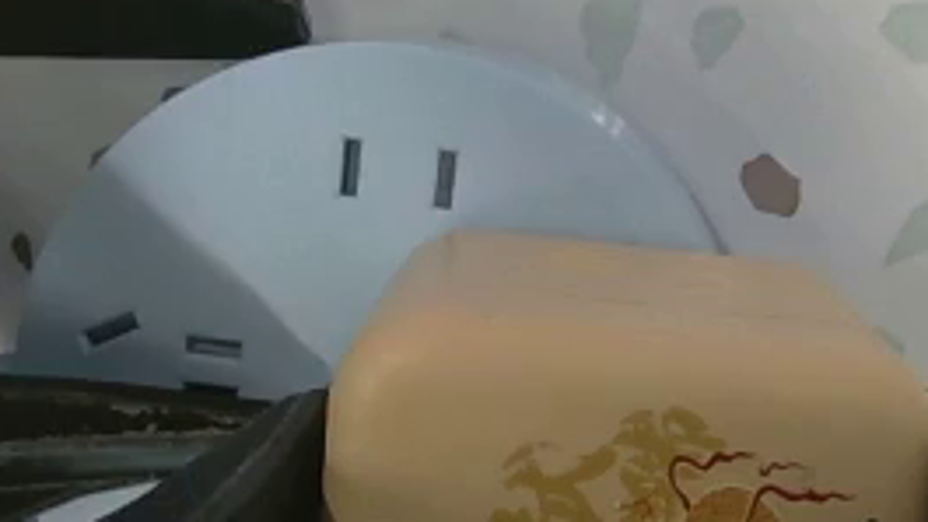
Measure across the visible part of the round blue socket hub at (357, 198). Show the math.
Real span ~ 8.6 cm
Opposite edges: (27, 312), (610, 112)
Apparent span = sqrt((610 - 27)**2 + (312 - 112)**2) = 616 px
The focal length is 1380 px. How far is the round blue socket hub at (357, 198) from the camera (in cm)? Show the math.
Depth = focal length * real span / apparent span = 1380 * 8.6 / 616 = 19.3 cm
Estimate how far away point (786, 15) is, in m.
0.208
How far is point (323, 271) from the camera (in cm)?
18.8
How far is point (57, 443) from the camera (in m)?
0.155
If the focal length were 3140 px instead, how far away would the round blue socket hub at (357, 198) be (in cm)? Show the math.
Depth = focal length * real span / apparent span = 3140 * 8.6 / 616 = 43.8 cm
